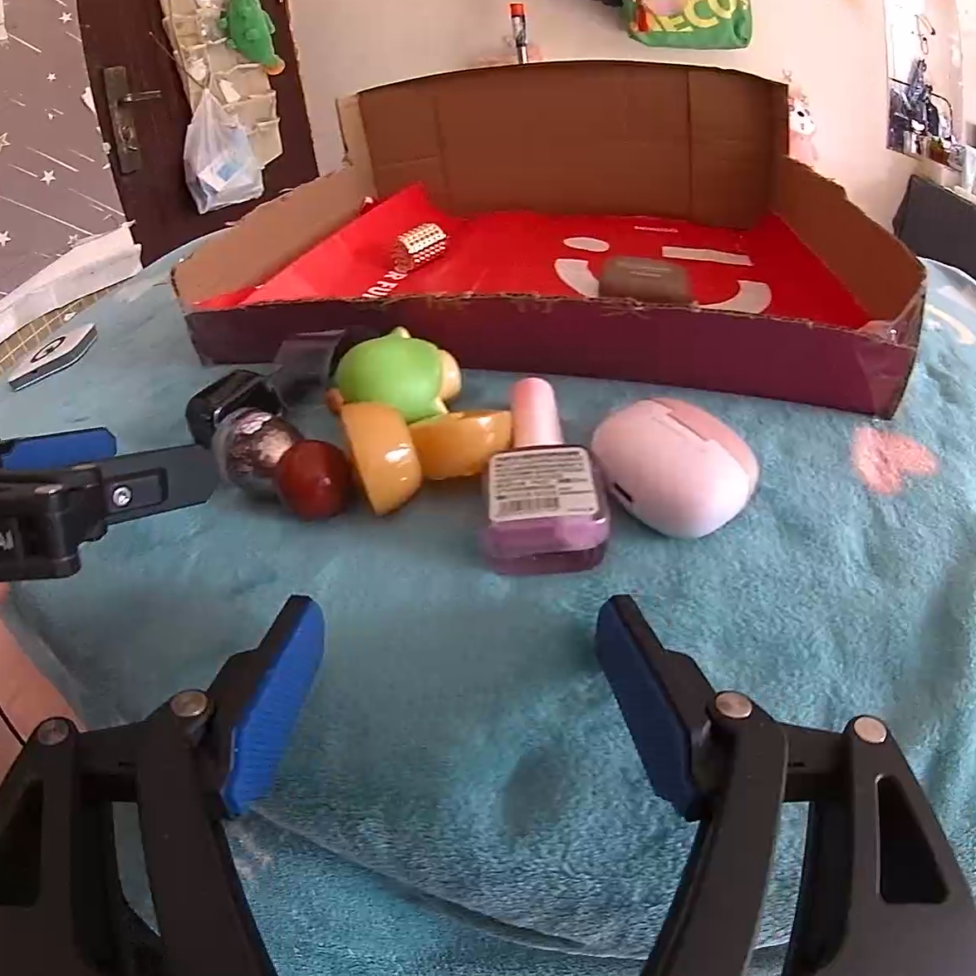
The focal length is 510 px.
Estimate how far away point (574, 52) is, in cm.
95.9
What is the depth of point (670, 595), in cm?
12.6
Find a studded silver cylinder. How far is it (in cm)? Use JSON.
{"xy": [416, 247], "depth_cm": 30.4}
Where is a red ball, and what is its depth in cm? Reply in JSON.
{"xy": [311, 478], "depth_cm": 15.5}
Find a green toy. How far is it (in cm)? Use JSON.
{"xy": [398, 378], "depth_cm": 17.2}
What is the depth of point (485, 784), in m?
0.097
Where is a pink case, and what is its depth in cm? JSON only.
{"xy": [675, 465], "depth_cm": 13.4}
